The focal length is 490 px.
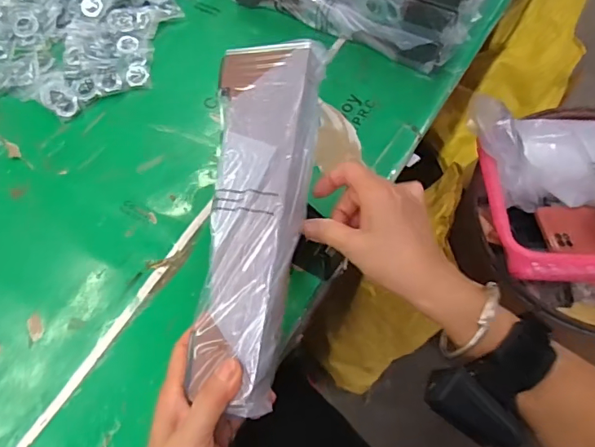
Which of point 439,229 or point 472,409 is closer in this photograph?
point 472,409

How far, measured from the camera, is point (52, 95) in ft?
1.99

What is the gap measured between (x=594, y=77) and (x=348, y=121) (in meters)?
1.11

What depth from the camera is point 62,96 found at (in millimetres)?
606

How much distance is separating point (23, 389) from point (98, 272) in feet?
0.42

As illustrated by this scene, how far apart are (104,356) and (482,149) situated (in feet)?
1.77

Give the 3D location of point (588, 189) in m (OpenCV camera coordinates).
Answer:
(0.383, -0.045, 0.647)

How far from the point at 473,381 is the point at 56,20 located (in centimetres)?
66.8

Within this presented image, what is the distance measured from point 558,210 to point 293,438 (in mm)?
449

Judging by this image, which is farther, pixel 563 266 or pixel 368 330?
pixel 368 330

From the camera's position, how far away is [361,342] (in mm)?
900

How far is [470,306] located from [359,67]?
380 mm

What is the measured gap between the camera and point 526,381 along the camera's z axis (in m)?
0.34

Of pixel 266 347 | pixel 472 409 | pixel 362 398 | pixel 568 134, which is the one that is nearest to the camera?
pixel 472 409

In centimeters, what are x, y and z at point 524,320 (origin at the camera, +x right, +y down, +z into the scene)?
(16.5, 7.0, 35.7)

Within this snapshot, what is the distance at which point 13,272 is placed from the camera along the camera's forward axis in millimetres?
518

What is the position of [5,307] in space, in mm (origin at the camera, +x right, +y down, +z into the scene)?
(-298, 85, 501)

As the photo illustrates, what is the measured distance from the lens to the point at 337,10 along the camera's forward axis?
60.3cm

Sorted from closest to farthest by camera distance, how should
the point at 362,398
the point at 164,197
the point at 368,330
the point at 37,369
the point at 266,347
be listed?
the point at 266,347
the point at 37,369
the point at 164,197
the point at 368,330
the point at 362,398

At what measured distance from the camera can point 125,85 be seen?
61.8 cm

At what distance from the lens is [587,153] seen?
25.44 inches

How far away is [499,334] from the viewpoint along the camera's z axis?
1.143 feet

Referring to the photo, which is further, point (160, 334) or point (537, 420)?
point (160, 334)
